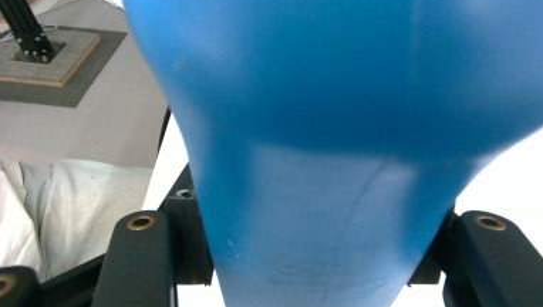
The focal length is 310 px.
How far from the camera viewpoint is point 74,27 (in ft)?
5.115

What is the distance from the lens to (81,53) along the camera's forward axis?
139.3 cm

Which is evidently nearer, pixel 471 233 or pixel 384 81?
pixel 384 81

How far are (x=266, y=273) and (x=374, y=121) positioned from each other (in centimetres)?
4.8

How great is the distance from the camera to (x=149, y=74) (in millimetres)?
1387

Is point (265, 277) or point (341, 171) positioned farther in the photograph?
point (265, 277)

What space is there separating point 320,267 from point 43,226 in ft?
1.420

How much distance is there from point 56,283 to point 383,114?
7.1cm

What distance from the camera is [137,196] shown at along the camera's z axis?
1.410 feet

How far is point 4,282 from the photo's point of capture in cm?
5.6

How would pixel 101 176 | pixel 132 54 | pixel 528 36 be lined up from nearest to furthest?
pixel 528 36
pixel 101 176
pixel 132 54

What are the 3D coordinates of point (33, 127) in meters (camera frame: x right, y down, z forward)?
(-0.905, -0.100, 1.146)

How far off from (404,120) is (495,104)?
12 millimetres

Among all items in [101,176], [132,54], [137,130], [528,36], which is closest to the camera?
[528,36]

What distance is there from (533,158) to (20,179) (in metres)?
0.636

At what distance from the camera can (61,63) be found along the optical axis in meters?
1.337

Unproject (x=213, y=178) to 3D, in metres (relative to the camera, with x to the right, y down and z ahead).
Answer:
(-0.010, 0.004, 0.055)

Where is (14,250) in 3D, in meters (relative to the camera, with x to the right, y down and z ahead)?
(-0.276, 0.105, 0.325)

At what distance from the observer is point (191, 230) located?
7.8cm

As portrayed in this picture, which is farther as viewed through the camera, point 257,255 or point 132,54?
point 132,54

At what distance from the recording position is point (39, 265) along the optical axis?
1.146 feet

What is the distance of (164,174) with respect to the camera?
31.1 centimetres

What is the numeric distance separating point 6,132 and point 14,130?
0.094 ft
